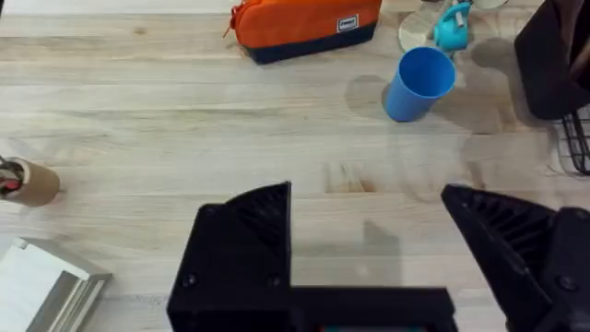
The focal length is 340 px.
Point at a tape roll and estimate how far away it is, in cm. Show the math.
Position in the image: (27, 183)
Opposite edges: (25, 204), (36, 164)
Apparent size = sqrt((36 - 25)^2 + (204 - 164)^2) = 41 px
Actual size: about 5.8 cm
Distance = focal length * actual size / apparent size = 340 * 5.8 / 41 = 48.1 cm
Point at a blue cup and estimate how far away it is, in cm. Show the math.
Position in the image: (419, 83)
Opposite edges: (385, 112), (445, 53)
Apparent size = sqrt((445 - 385)^2 + (112 - 53)^2) = 84 px
Actual size: about 11.6 cm
Distance = focal length * actual size / apparent size = 340 * 11.6 / 84 = 47.0 cm
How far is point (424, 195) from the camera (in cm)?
49.9
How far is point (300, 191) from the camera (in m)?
0.500
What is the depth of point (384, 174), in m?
0.507
